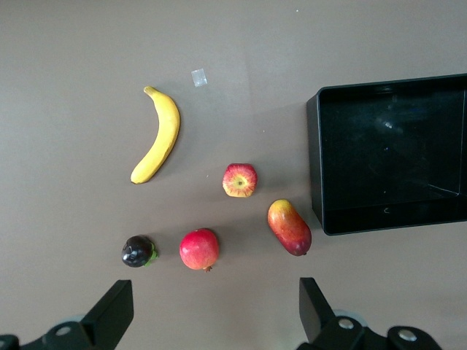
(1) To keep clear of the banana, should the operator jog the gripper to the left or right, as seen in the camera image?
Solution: Right
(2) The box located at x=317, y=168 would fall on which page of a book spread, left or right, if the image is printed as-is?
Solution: Right
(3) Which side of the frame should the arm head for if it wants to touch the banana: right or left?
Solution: Left
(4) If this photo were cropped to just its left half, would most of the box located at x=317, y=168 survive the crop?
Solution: No
